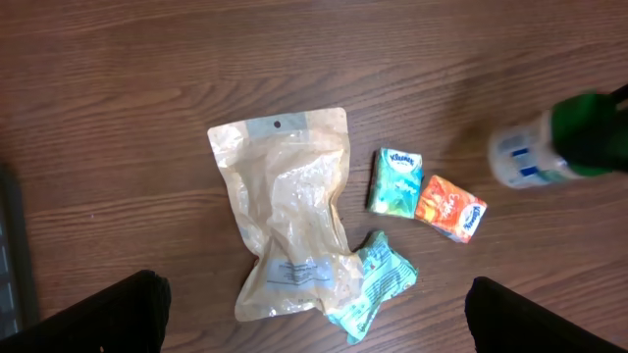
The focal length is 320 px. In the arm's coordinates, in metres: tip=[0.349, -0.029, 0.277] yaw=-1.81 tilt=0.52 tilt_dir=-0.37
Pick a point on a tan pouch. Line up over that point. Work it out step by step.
Tan pouch: pixel (289, 221)
Spot straight below the gripper: (295, 224)
Offset right in the image ≈ -0.006 m
Offset up in the image ≈ 0.003 m
Image right, in the arm's axes = (cos(yaw), sin(yaw)) = (cos(-1.81), sin(-1.81)) = (-0.237, -0.972)
Image up, in the arm's axes = (-sin(yaw), cos(yaw)) = (0.972, -0.237)
Move = offset right * image right + offset up * image up = -0.006 * (-0.237, -0.972) + 0.003 * (0.972, -0.237) = (0.004, 0.005) m
Target = tip + move = (0.349, -0.029) + (0.004, 0.005) = (0.353, -0.024) m
Length of the move = sqrt(0.004^2 + 0.005^2) = 0.006 m
Lined up before the move (within 0.02 m)? 0.006 < 0.02, so yes
